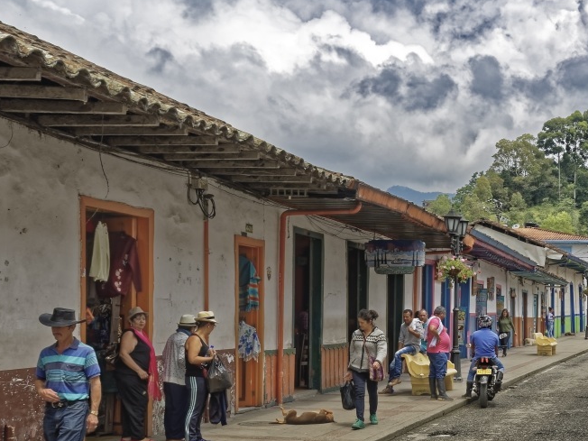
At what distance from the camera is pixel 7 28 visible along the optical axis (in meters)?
8.82

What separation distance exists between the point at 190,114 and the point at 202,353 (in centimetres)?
316

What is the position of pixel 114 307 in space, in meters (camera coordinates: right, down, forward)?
(-2.14, 1.04, 11.96)

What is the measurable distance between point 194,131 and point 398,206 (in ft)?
24.3

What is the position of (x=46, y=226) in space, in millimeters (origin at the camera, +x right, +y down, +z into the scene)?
(-2474, 62, 9973)

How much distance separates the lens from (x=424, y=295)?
26.1m

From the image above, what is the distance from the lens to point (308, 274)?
1854cm

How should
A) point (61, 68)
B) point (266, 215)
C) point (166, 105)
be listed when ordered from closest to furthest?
point (61, 68)
point (166, 105)
point (266, 215)

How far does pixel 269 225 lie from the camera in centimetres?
1602

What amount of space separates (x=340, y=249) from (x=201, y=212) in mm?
6530

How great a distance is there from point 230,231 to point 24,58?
7.92 meters

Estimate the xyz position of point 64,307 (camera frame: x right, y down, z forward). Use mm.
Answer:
(-2365, 891, 10268)

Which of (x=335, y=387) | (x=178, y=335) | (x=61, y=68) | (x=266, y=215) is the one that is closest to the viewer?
(x=61, y=68)

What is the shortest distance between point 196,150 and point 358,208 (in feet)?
14.2

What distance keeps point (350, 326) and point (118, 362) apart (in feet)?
33.7

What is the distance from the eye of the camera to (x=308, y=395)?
59.1ft

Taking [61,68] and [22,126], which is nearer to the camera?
[61,68]

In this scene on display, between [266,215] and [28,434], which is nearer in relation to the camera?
[28,434]

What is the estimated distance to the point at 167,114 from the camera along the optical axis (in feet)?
28.9

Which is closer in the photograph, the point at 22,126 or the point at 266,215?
the point at 22,126

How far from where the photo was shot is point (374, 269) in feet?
68.3

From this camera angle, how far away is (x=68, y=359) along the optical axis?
25.0ft

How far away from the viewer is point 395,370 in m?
19.1
